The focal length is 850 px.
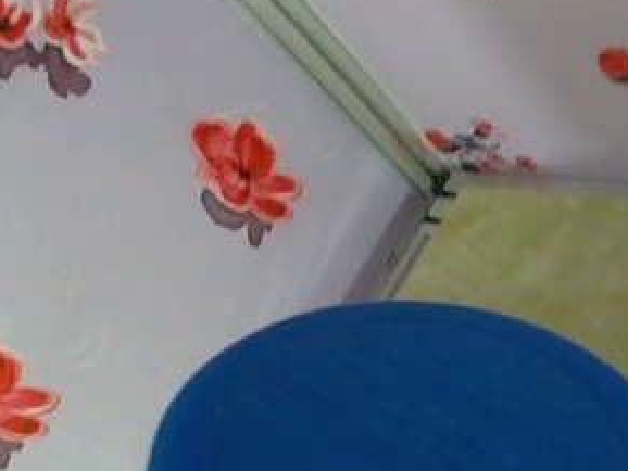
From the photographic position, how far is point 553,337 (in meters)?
0.077

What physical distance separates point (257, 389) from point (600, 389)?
0.030 meters

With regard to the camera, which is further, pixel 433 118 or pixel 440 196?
pixel 440 196

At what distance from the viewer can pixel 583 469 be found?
0.211 feet

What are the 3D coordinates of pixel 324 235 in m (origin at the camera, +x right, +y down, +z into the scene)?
(0.010, 0.002, 0.785)

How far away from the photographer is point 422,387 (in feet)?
0.239

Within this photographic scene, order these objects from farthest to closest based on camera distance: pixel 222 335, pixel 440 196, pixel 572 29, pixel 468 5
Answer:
pixel 440 196 → pixel 222 335 → pixel 468 5 → pixel 572 29

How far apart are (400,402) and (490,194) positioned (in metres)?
0.674

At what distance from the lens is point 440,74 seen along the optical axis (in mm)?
691

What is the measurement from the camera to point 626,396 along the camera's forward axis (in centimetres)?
7.1

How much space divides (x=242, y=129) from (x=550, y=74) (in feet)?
0.839

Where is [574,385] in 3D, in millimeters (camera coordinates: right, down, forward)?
(23, 13, 72)

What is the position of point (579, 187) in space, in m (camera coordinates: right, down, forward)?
(0.209, -0.036, 0.672)

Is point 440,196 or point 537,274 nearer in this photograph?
point 537,274

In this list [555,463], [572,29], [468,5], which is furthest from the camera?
[468,5]

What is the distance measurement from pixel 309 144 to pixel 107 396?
0.914 feet

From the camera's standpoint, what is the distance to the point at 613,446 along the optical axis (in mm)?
66

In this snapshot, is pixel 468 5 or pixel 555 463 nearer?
pixel 555 463

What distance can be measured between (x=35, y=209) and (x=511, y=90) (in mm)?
365

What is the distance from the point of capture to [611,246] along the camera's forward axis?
60.4cm

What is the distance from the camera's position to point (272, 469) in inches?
2.59

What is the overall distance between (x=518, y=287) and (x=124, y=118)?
0.327 m

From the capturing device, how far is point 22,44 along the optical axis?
624mm
